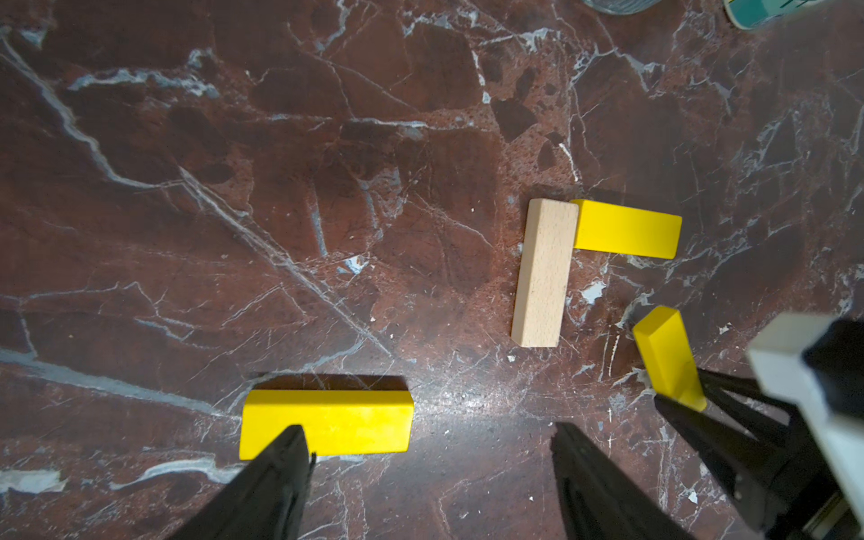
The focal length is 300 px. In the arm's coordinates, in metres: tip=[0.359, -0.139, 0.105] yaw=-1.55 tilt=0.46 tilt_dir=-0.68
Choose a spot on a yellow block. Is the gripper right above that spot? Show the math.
Yellow block: pixel (349, 420)
Spot straight below the gripper: (383, 337)
Offset right in the image: about -0.023 m
Offset up in the image: about -0.039 m
Image right, in the arm's axes = (cos(yaw), sin(yaw)) = (cos(-1.55), sin(-1.55)) = (0.021, -1.000)
Image up, in the arm's axes = (-sin(yaw), cos(yaw)) = (1.000, 0.021)
Move = offset right * image right + offset up * image up = -0.023 * (0.021, -1.000) + (-0.039) * (1.000, 0.021) = (-0.039, 0.022) m
Goal = tip + move = (0.359, -0.139) + (-0.039, 0.022) = (0.320, -0.117) m
Distance to move = sqrt((-0.039)^2 + 0.022^2) = 0.045 m
Lined up (within 0.02 m)? 0.045 >= 0.02, so no
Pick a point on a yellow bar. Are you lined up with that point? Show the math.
Yellow bar: pixel (616, 229)
Spot straight below the gripper: (383, 337)
Offset right in the image: about 0.155 m
Offset up in the image: about 0.060 m
Image right, in the arm's axes = (cos(yaw), sin(yaw)) = (cos(-1.55), sin(-1.55)) = (0.021, -1.000)
Image up, in the arm's axes = (-sin(yaw), cos(yaw)) = (1.000, 0.021)
Move = offset right * image right + offset up * image up = 0.155 * (0.021, -1.000) + 0.060 * (1.000, 0.021) = (0.063, -0.154) m
Goal = tip + move = (0.359, -0.139) + (0.063, -0.154) = (0.422, -0.293) m
Distance to move = sqrt(0.063^2 + (-0.154)^2) = 0.166 m
Lined up (within 0.02 m)? 0.166 >= 0.02, so no
